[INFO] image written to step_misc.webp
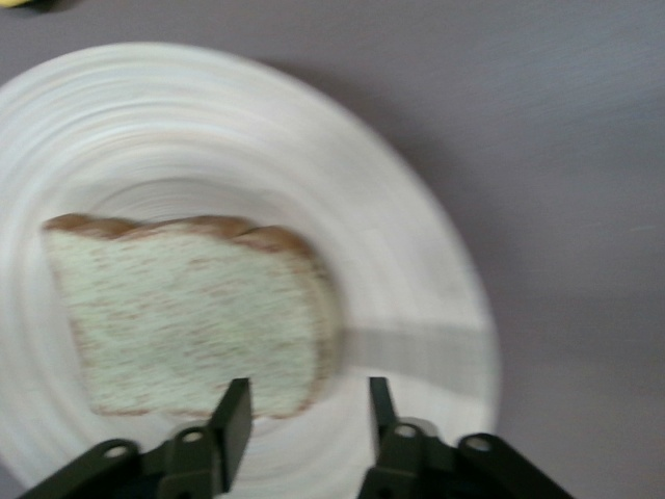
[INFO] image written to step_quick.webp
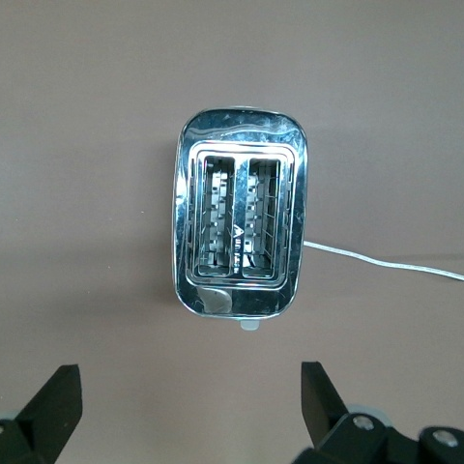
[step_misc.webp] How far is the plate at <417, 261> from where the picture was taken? The camera is 17.7 cm from the plate at <417, 261>.
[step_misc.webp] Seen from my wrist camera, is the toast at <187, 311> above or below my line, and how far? Move 2.6 cm up.
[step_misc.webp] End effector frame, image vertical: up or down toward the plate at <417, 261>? Up, in its own frame.
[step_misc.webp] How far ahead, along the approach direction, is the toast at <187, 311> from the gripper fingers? It's 3.8 cm.
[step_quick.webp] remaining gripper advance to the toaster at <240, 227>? 28.7 cm or so.
